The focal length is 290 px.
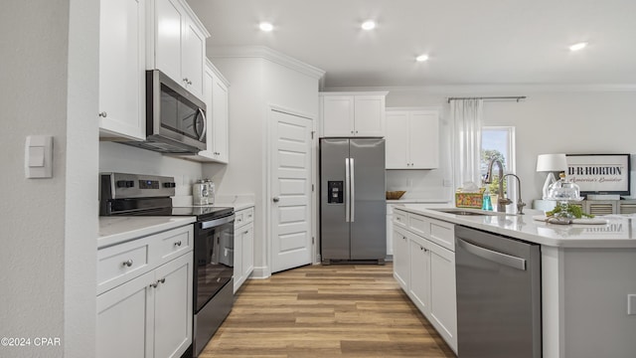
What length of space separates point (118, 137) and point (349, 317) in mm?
2071

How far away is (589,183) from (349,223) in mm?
4222

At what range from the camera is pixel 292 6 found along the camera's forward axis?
8.87 feet

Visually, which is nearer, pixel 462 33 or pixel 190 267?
pixel 190 267

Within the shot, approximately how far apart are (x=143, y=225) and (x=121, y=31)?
3.44 feet

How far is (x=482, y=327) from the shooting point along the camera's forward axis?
1.36 meters

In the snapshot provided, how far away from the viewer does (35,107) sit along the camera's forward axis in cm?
72

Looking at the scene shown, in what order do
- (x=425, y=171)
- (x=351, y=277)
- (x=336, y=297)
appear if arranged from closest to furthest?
(x=336, y=297) < (x=351, y=277) < (x=425, y=171)

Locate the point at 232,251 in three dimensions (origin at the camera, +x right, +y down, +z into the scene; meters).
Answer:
(-0.72, 0.61, 2.45)

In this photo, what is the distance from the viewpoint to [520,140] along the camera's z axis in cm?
497

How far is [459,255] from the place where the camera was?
1579mm

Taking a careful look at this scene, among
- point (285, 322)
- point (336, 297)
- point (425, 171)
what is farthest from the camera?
point (425, 171)

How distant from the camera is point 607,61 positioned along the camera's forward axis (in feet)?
13.1

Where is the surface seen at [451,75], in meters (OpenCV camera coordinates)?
(2.06, -1.60, 4.48)

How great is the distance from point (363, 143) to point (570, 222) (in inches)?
112

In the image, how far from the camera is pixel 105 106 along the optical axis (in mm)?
1420

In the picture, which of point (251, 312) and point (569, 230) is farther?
point (251, 312)

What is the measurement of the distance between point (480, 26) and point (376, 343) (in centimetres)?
323

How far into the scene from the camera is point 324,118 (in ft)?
13.9

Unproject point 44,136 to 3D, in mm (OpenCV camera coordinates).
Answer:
(-671, -104, 711)

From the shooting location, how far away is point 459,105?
487 cm

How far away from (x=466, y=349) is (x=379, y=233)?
249 cm

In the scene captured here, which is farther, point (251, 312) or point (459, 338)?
point (251, 312)
